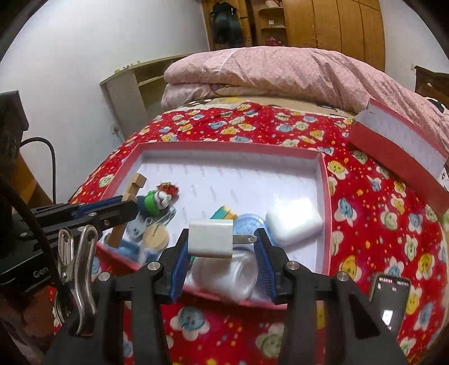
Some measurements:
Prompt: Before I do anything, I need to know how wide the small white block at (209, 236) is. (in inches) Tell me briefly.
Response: Maybe 1.1 in.

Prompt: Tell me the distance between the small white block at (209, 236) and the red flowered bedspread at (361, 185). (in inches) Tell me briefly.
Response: Estimated: 8.6 in.

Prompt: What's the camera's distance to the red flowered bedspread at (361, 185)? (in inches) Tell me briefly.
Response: Approximately 7.4 in.

